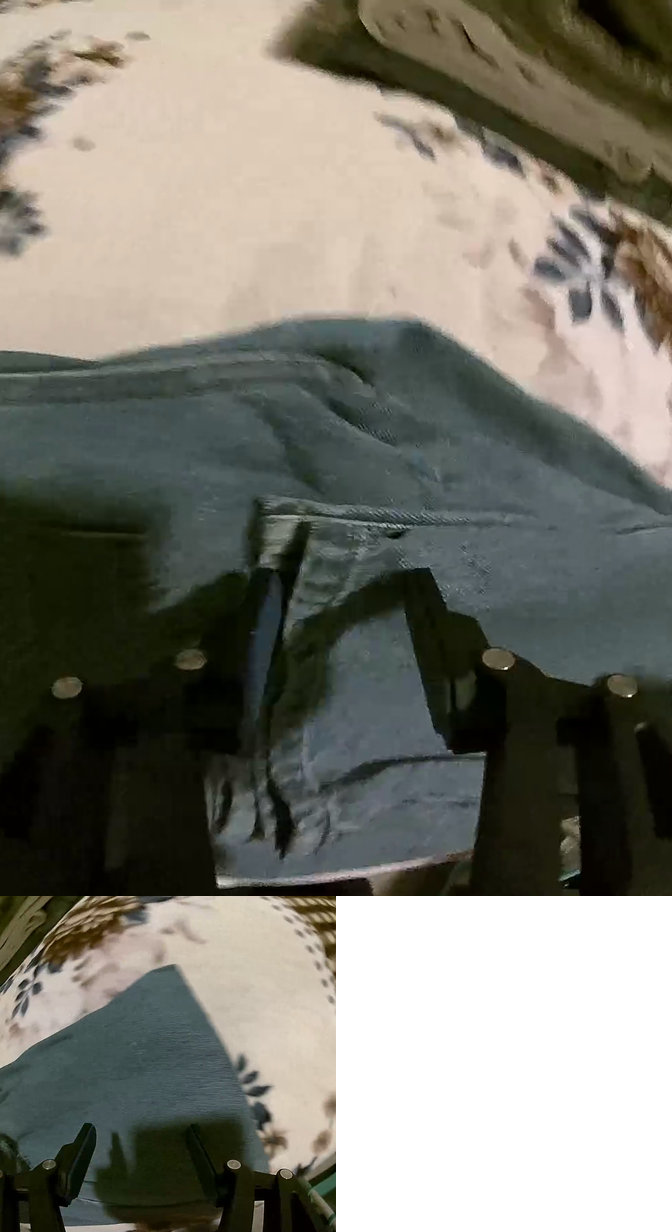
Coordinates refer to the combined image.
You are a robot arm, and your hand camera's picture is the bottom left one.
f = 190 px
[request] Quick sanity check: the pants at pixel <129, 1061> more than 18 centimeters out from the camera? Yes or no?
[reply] No.
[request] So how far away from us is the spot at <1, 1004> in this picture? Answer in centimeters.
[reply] 23 centimeters.
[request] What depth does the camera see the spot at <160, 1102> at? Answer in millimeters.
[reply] 129 millimeters.
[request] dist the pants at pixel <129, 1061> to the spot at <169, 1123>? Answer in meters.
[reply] 0.05 meters.
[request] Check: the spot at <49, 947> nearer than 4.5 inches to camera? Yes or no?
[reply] No.
